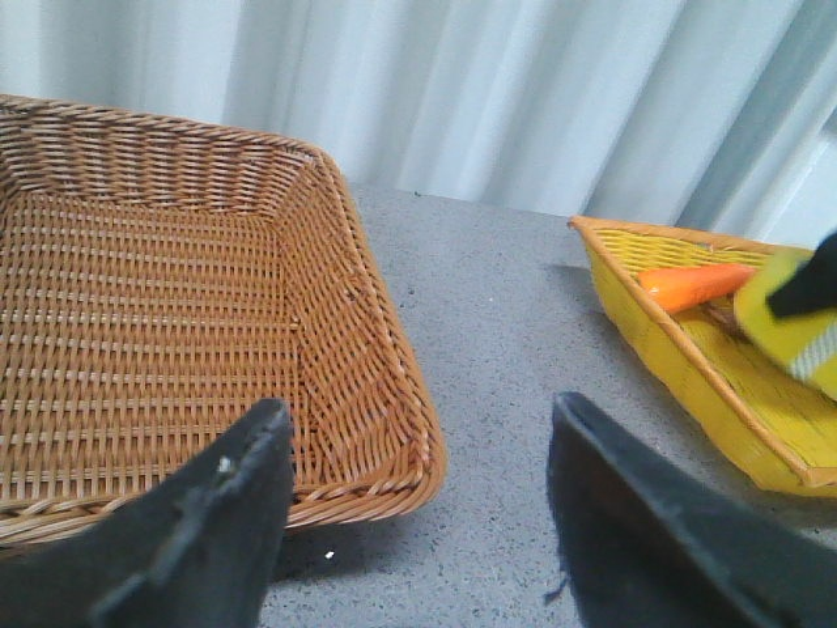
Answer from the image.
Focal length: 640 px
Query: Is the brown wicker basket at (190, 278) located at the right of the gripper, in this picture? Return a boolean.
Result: false
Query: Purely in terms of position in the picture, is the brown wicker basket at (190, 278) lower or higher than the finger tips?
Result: higher
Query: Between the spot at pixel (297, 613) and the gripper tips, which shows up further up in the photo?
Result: the gripper tips
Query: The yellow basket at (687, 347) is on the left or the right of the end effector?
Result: right
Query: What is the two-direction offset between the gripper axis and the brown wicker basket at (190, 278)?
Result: left: 5.5 inches, then down: 2.6 inches
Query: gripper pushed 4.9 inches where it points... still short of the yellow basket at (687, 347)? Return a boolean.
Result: true
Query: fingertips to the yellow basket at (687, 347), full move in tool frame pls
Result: right: 7.0 inches, then down: 4.4 inches, then forward: 11.1 inches
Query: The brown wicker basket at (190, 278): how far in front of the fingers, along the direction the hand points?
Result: 11.4 inches
